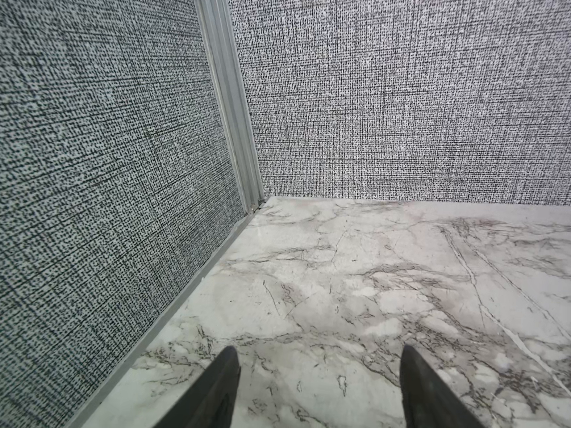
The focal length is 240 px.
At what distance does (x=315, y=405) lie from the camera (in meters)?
0.20

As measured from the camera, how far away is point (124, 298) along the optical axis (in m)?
0.33

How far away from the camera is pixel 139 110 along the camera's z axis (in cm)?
35.1

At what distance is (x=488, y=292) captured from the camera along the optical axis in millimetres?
253

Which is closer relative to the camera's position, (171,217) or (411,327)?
(411,327)

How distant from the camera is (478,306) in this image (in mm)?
242

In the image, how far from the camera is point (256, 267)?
1.174ft

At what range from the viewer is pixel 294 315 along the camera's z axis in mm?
278

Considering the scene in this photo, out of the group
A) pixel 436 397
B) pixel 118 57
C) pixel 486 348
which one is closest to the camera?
pixel 436 397

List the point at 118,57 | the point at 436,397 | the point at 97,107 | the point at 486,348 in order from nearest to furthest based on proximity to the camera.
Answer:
1. the point at 436,397
2. the point at 486,348
3. the point at 97,107
4. the point at 118,57

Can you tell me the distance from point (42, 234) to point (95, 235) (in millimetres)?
44

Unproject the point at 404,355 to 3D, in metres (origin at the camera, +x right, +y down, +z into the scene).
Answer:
(0.041, 0.046, 0.079)

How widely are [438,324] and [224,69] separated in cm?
51.6

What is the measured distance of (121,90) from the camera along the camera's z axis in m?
0.33

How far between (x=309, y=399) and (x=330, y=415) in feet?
0.07

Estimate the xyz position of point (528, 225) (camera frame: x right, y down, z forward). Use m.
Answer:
(0.381, 0.017, 0.335)

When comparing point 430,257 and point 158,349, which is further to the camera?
point 430,257

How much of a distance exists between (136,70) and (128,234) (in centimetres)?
20.0

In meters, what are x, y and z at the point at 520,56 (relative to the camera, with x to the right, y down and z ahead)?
(0.367, -0.232, 0.341)

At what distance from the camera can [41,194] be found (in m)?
0.26

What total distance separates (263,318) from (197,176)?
0.908 feet

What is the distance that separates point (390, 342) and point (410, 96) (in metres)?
0.39

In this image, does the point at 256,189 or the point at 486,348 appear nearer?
the point at 486,348
